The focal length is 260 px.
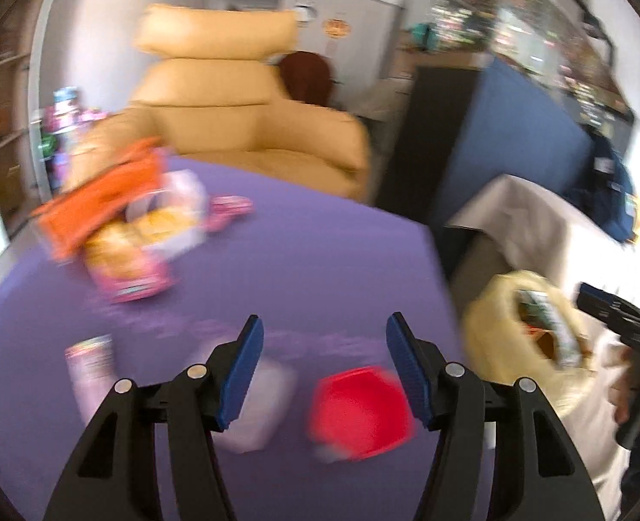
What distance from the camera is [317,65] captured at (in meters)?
1.576

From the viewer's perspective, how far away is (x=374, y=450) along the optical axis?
139mm

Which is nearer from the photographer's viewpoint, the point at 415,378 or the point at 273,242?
the point at 415,378

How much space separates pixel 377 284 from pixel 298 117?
1.856ft

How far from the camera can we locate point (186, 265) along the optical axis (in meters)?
0.250

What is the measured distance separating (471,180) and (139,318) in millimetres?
691

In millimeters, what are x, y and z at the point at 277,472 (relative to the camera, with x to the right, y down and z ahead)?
(-29, 143, 133)

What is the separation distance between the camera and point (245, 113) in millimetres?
781

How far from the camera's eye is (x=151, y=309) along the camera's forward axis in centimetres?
20.0

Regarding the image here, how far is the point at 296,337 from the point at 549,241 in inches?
20.77

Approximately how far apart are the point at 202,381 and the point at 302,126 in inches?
27.32

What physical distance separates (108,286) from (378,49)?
4630 mm

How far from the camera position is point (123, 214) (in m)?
0.226

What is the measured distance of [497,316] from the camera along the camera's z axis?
28.1cm

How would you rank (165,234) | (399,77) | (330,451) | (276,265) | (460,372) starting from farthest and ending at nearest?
(399,77), (276,265), (165,234), (330,451), (460,372)

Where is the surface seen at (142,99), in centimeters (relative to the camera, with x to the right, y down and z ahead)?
(-59.7, -53.3, 60.5)

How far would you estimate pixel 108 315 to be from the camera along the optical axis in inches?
6.99

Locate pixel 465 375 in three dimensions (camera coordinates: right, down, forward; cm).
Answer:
(4.5, 3.6, 6.7)

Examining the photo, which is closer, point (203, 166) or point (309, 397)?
point (309, 397)

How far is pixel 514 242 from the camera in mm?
474

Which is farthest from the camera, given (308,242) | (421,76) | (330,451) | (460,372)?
(421,76)

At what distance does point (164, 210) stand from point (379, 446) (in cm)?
30.6

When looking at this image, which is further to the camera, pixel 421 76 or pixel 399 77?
pixel 399 77
